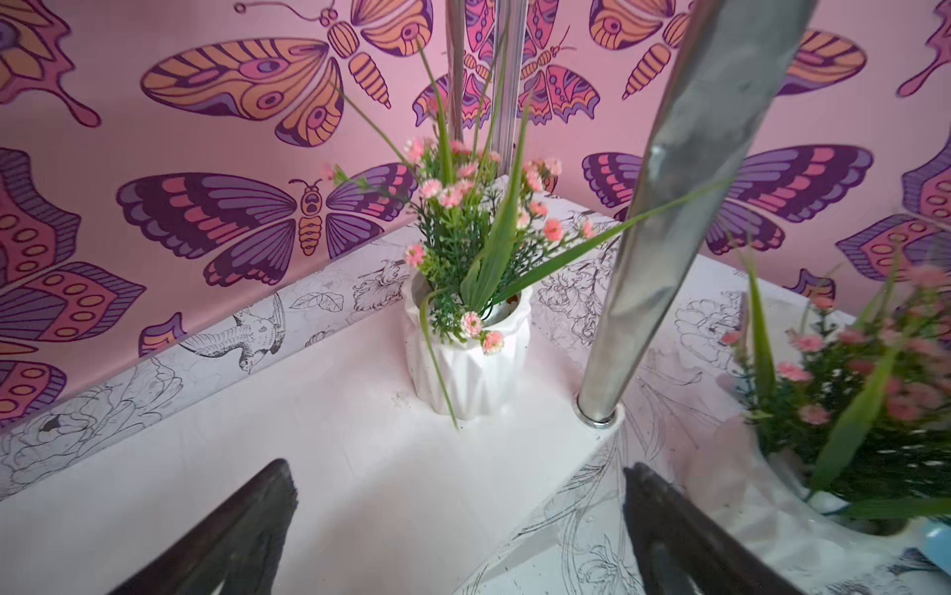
<question>Does the extended centerline of the gripper come within 1 inch of the white pot at (480, 377)? True or false?</question>
<answer>False.</answer>
